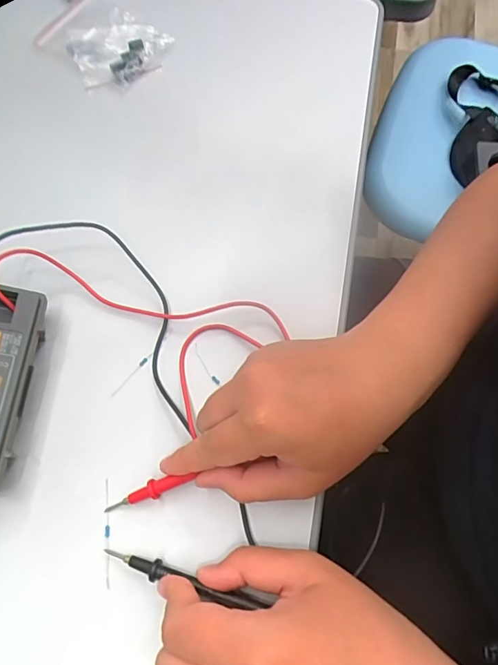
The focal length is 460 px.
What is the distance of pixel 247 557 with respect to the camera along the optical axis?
0.774ft

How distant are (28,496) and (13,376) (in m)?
0.07

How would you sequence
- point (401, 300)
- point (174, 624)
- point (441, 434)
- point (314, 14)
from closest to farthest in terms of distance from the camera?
point (174, 624)
point (401, 300)
point (441, 434)
point (314, 14)

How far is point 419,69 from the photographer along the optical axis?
25.74 inches

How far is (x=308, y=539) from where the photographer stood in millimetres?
260

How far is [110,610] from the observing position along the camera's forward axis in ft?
0.83

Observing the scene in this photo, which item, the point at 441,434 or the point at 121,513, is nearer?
the point at 121,513

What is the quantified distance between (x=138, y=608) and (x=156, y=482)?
0.219 ft

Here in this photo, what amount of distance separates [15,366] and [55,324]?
50 millimetres

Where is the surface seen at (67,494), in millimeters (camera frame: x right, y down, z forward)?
(-107, 95, 271)

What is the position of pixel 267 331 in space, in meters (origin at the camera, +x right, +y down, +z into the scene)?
(0.013, -0.001, 0.304)

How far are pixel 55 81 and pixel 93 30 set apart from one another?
0.06 metres

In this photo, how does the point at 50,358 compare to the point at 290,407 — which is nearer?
the point at 290,407

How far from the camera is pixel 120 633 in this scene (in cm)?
25.5

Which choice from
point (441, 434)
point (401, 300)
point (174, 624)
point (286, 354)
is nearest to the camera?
point (174, 624)

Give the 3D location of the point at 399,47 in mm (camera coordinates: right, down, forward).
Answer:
(371, -702, 1136)

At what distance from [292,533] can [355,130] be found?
0.48 meters

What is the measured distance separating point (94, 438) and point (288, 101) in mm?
432

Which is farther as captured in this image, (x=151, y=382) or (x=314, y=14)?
(x=314, y=14)

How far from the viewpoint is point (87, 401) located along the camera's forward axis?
11.48 inches

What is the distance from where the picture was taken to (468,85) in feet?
2.23

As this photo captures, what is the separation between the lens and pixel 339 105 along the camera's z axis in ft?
1.76

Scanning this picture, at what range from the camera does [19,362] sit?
271 millimetres
